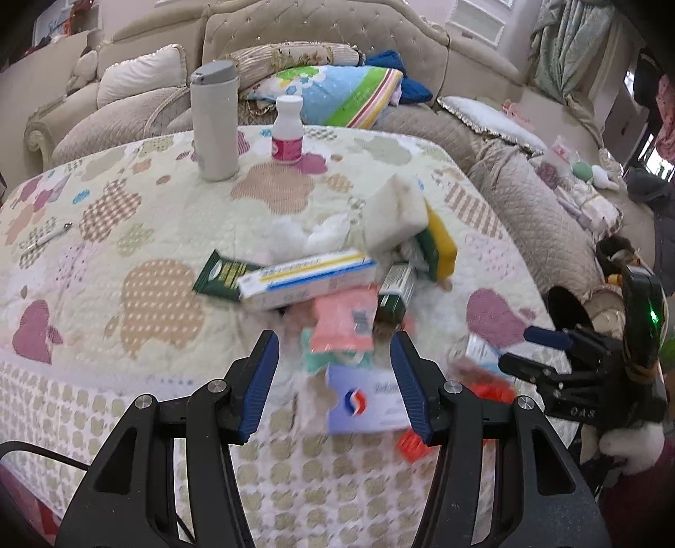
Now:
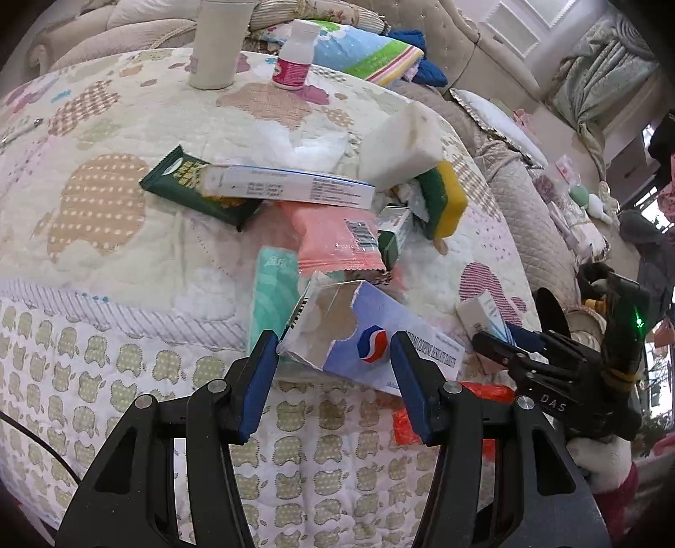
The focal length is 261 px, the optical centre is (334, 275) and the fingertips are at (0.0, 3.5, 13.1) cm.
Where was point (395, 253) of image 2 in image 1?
[402, 309]
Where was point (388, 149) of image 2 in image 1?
[383, 219]
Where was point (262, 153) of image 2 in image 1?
[283, 245]
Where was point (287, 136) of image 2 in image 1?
[300, 226]
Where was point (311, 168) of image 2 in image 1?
[326, 251]
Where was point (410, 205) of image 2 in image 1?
[410, 262]
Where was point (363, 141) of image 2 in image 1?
[364, 204]
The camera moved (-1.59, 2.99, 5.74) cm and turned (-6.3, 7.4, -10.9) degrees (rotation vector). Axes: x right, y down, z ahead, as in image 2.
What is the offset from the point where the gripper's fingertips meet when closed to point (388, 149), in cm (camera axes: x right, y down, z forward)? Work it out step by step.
In image 1: (383, 219)
Lens distortion: too large to triangulate
Depth: about 19.7 cm
Right of the camera: about 4.6 cm
Down from the camera: about -10.6 cm
Offset = (right, down, depth) - fingertips = (4.6, -10.6, 19.7) - (0.0, 3.5, 13.1) = (4.6, -14.1, 6.6) cm
If I closed now, would that point be between the fingertips? no
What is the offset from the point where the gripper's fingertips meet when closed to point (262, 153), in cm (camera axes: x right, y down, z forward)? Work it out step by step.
In image 1: (283, 245)
Lens distortion: too large to triangulate
Depth: about 18.2 cm
Right of the camera: about -5.6 cm
Down from the camera: about -9.6 cm
Offset = (right, down, depth) - fingertips = (-5.6, -9.6, 18.2) - (0.0, 3.5, 13.1) = (-5.6, -13.1, 5.1) cm
If I closed now, would that point be between the fingertips? no
